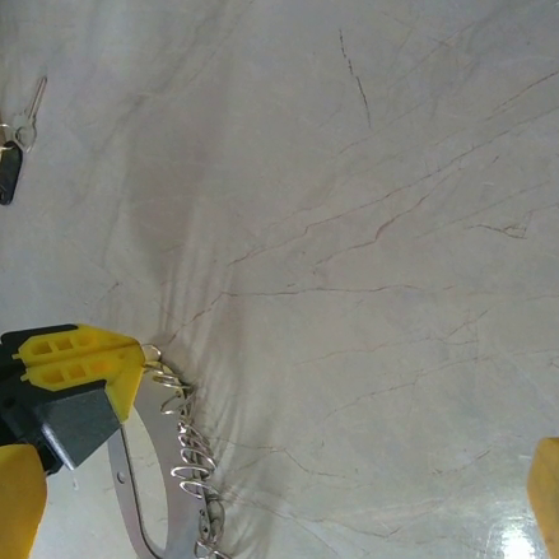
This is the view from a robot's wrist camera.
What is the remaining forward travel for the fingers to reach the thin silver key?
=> 11.2 inches
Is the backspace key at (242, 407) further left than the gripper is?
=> no backspace key visible
